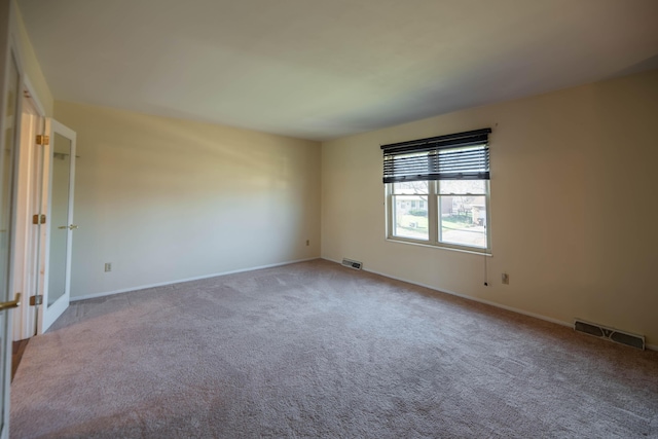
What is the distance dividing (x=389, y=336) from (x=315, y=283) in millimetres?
1823

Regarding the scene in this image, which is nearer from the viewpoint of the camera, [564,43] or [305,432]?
[305,432]

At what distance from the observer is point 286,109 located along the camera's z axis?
3.69 meters

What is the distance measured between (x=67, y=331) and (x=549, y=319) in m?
4.93

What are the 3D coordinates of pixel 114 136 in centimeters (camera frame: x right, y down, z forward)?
(-287, -111, 374)

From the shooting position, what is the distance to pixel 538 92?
3002 millimetres

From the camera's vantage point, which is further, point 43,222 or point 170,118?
point 170,118

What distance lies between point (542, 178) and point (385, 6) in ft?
8.38

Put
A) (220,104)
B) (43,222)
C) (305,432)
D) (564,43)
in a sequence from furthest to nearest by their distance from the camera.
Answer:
(220,104) → (43,222) → (564,43) → (305,432)

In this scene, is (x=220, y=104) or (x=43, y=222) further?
(x=220, y=104)

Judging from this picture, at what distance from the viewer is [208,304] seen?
3404mm

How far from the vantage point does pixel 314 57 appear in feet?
7.63

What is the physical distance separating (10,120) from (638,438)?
3567 mm

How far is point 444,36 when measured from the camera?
202 cm

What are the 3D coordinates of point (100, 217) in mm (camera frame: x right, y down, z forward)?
(-3014, -27, 3686)

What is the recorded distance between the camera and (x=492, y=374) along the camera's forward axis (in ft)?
6.84

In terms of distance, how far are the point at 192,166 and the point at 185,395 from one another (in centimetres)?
342

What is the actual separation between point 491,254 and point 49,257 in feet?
16.6

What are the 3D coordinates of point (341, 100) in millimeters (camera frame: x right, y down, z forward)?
(152, -1415, 3318)

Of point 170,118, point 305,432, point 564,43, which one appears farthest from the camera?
point 170,118

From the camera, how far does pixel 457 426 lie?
1604mm

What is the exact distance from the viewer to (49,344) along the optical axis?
8.05 ft

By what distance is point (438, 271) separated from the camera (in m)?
3.98
